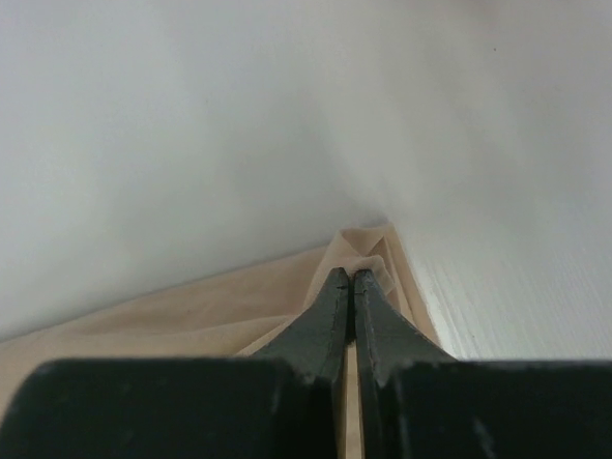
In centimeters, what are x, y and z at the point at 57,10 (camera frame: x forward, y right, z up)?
(26.9, -14.0, 12.4)

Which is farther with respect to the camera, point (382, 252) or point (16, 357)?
point (16, 357)

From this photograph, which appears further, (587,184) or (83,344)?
(83,344)

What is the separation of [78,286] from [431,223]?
0.195 metres

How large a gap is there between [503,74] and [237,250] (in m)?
0.175

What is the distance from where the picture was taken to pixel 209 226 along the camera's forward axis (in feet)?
0.822

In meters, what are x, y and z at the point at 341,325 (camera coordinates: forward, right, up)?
(0.094, 0.008, -0.020)

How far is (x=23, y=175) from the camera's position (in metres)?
0.266

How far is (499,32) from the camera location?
23.6cm

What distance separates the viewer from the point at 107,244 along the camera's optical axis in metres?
0.257

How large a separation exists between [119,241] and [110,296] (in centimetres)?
3.0

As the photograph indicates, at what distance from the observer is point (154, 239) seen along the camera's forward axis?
10.00 inches

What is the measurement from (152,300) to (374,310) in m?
0.179

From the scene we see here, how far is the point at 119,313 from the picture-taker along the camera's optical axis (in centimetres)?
25.3

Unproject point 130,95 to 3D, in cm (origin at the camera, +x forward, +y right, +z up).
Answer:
(26.0, -9.6, 7.5)

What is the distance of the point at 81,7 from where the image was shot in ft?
0.877

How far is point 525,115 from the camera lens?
231 mm

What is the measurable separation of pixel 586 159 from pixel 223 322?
213 mm

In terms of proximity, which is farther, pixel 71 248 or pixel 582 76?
pixel 71 248

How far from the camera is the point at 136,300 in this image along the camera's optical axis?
0.828 ft

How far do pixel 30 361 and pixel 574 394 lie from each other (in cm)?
28.7
